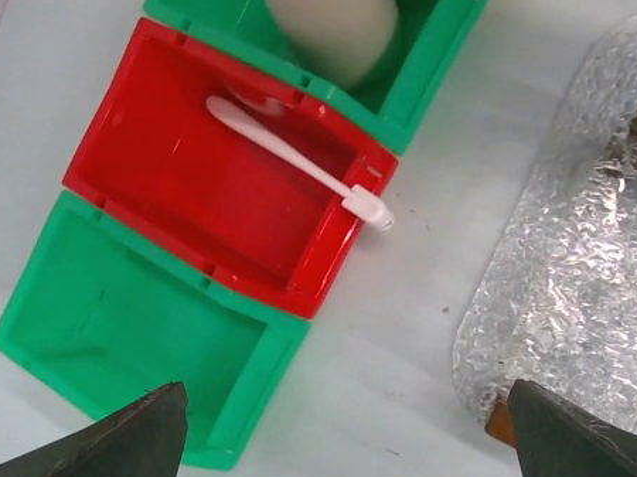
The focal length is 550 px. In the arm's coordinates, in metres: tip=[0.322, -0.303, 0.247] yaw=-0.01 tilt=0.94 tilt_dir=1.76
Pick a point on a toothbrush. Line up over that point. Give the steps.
Toothbrush: at (358, 201)
Going straight down, the gripper lands at: (443, 354)
Error right in the picture ~ -0.041 m
Error up in the picture ~ 0.095 m
Picture right, in the arm's axes = (cos(yaw), sin(yaw)) = (cos(-0.01), sin(-0.01)) = (1.000, -0.010)
Picture up, in the arm's axes = (-sin(yaw), cos(yaw)) = (0.010, 1.000)
Move = error right * picture right + error up * picture up = -0.041 * (1.000, -0.010) + 0.095 * (0.010, 1.000) = (-0.040, 0.095) m
Target = tip + move = (0.322, -0.303) + (-0.040, 0.095) = (0.282, -0.208) m
Distance to move = sqrt((-0.040)**2 + 0.095**2) = 0.103 m
Lined up before the move (within 0.02 m)? 0.103 >= 0.02, so no
